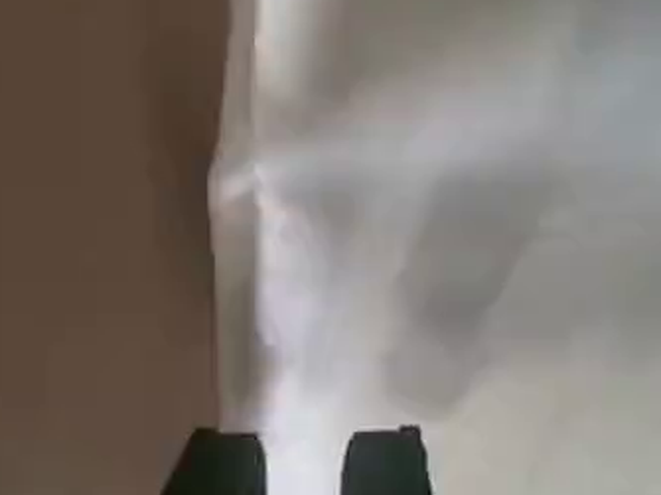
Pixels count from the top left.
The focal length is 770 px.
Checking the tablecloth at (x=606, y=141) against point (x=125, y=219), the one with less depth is the tablecloth at (x=606, y=141).
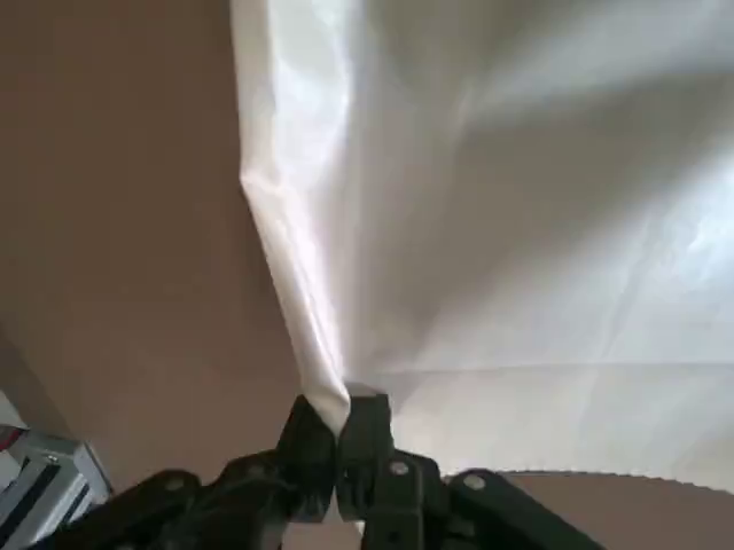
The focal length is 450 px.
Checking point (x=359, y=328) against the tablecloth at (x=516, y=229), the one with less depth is the tablecloth at (x=516, y=229).
